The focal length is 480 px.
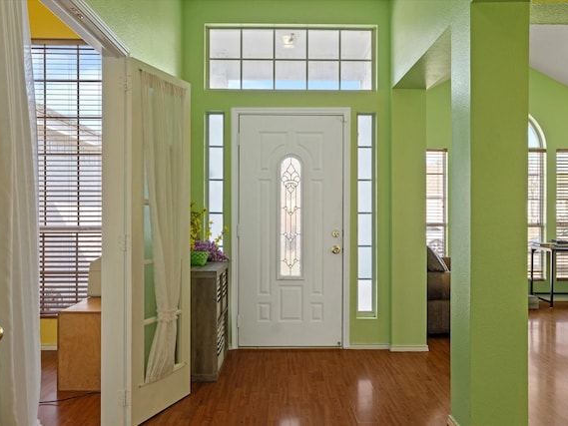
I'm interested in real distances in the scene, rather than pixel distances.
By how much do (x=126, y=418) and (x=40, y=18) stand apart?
367cm

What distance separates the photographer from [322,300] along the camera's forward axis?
15.1 feet

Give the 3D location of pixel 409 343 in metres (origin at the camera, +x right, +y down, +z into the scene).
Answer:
(1.19, 1.24, 4.55)

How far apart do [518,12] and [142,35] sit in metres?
2.35

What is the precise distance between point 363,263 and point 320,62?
79.4 inches

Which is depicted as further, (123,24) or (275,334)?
(275,334)

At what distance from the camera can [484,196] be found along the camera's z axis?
2573mm

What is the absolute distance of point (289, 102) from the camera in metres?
4.63

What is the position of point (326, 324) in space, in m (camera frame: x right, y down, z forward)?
(0.41, 1.07, 4.63)

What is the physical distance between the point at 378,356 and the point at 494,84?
273 centimetres

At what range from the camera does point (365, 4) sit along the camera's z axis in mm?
4635

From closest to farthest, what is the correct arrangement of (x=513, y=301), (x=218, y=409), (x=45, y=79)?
1. (x=513, y=301)
2. (x=218, y=409)
3. (x=45, y=79)

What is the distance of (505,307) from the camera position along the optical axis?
258 cm

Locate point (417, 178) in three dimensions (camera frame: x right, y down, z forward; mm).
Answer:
(1266, -331, 4557)

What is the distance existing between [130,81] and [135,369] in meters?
1.76

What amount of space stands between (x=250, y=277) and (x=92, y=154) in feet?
6.21

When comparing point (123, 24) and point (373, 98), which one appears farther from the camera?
point (373, 98)

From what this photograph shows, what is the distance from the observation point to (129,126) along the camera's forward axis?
291 cm

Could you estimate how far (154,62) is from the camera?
3621 mm

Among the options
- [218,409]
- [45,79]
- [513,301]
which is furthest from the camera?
[45,79]

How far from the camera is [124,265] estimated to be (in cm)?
291

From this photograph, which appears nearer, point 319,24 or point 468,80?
point 468,80

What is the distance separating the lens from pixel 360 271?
186 inches
